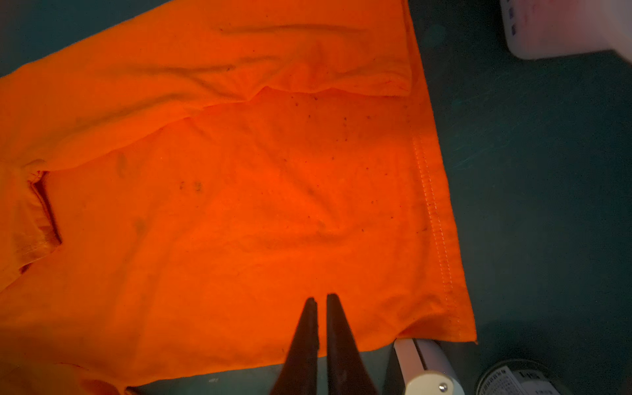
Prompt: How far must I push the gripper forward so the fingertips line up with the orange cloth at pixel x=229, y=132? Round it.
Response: 0.14 meters

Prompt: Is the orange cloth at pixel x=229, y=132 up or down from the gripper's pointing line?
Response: Up

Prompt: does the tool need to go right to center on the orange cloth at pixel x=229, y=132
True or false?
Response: False

